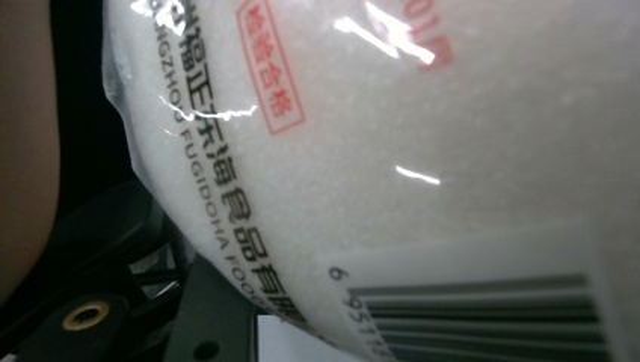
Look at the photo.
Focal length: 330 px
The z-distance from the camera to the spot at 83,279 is 21.8 centimetres.
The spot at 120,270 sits 23.3 centimetres from the camera.
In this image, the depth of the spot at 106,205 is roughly 25.9 centimetres.
